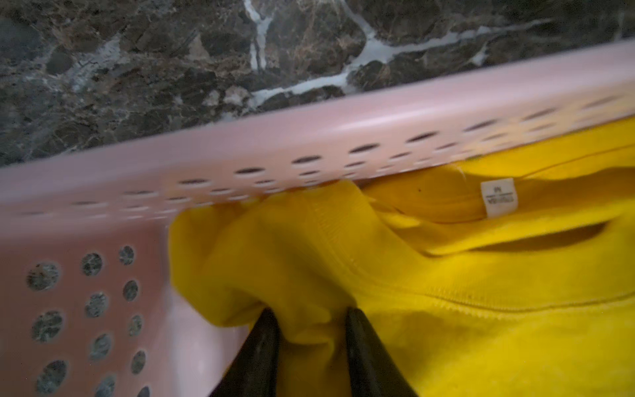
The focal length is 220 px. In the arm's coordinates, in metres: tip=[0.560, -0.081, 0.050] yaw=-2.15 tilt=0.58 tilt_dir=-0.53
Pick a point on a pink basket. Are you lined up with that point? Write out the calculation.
Pink basket: pixel (100, 330)
Where the gripper would land: (313, 319)
Error right in the image ≈ -0.081 m
Error up in the image ≈ 0.001 m
Image right, in the arm's axes = (cos(yaw), sin(yaw)) = (cos(-2.15), sin(-2.15)) = (-0.547, -0.837)
Image up, in the arm's axes = (-sin(yaw), cos(yaw)) = (0.837, -0.547)
Move = error right * image right + error up * image up = -0.081 * (-0.547, -0.837) + 0.001 * (0.837, -0.547) = (0.045, 0.067) m
Target = tip + move = (0.560, -0.081) + (0.045, 0.067) = (0.605, -0.014) m
Distance to move = sqrt(0.045^2 + 0.067^2) = 0.081 m
Lined up (within 0.02 m)? 0.081 >= 0.02, so no
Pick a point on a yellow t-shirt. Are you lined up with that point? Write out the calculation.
Yellow t-shirt: pixel (497, 303)
Where the gripper would land: (313, 319)
Error right in the image ≈ 0.072 m
Error up in the image ≈ 0.008 m
Image right, in the arm's axes = (cos(yaw), sin(yaw)) = (cos(-2.15), sin(-2.15)) = (-0.547, -0.837)
Image up, in the arm's axes = (-sin(yaw), cos(yaw)) = (0.837, -0.547)
Move = error right * image right + error up * image up = 0.072 * (-0.547, -0.837) + 0.008 * (0.837, -0.547) = (-0.033, -0.065) m
Target = tip + move = (0.560, -0.081) + (-0.033, -0.065) = (0.527, -0.146) m
Distance to move = sqrt((-0.033)^2 + (-0.065)^2) = 0.073 m
Lined up (within 0.02 m)? 0.073 >= 0.02, so no
